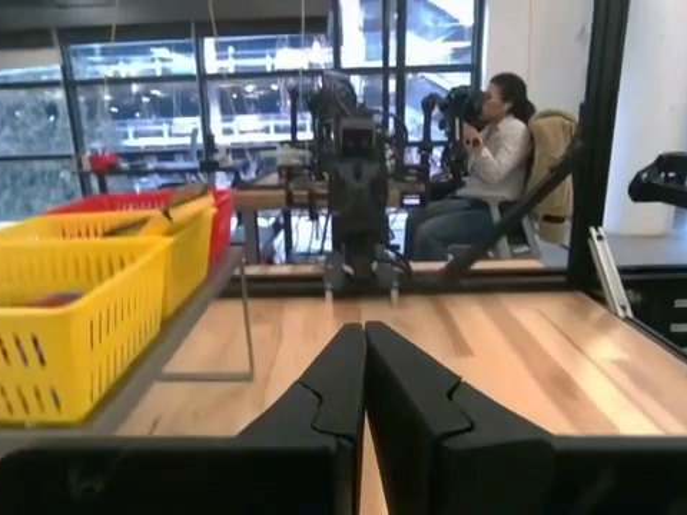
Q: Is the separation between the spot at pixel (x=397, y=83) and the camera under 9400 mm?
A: yes
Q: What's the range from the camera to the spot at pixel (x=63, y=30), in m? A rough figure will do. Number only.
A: 3.74
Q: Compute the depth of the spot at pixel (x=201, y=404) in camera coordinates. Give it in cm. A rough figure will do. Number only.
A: 48
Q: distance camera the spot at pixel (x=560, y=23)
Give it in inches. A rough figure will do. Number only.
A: 146
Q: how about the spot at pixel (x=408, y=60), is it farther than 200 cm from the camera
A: yes
